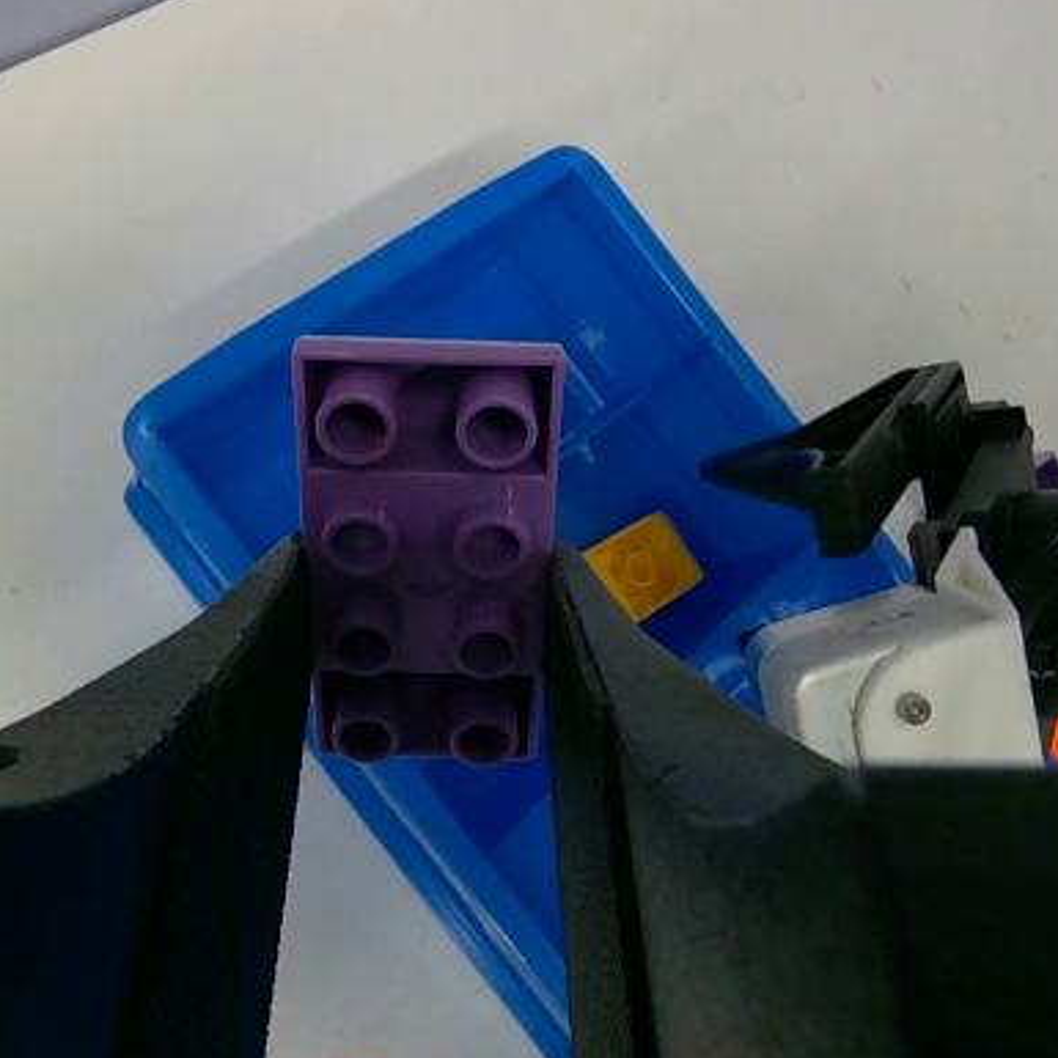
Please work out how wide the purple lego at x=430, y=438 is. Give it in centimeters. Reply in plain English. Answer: The span of the purple lego at x=430, y=438 from edge to edge is 3.2 cm.
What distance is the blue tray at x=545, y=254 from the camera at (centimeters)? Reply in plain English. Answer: In camera coordinates, the blue tray at x=545, y=254 has a depth of 43.2 cm.
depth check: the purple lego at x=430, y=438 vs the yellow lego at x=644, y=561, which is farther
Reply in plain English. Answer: Seen from the camera, of the purple lego at x=430, y=438 and the yellow lego at x=644, y=561 the further one is the yellow lego.
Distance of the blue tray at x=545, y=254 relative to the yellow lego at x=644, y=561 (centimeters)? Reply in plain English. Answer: The direct distance between the yellow lego at x=644, y=561 and the blue tray at x=545, y=254 works out to 12.8 cm.
